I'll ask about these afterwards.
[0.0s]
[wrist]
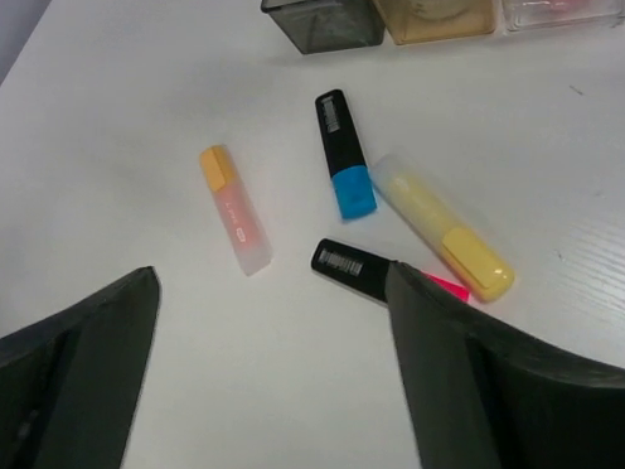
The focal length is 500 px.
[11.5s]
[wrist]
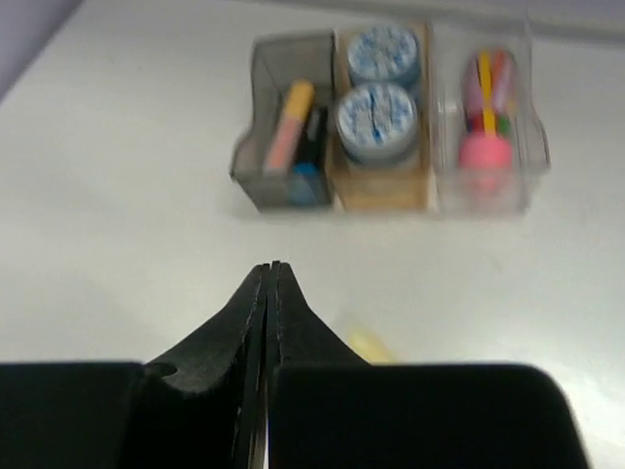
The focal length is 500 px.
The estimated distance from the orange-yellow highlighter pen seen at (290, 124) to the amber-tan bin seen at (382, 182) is 5.1 inches.
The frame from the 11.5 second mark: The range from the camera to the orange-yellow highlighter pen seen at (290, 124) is 18.8 inches.
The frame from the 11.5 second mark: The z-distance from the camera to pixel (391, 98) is 15.6 inches.
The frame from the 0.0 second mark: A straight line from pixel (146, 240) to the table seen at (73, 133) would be 7.3 inches long.
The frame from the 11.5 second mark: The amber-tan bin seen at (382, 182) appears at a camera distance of 15.5 inches.
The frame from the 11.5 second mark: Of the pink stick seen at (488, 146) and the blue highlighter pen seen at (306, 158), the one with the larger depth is the blue highlighter pen.
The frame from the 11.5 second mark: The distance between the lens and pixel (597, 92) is 17.4 inches.
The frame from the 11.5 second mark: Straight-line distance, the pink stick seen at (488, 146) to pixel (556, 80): 5.2 inches.
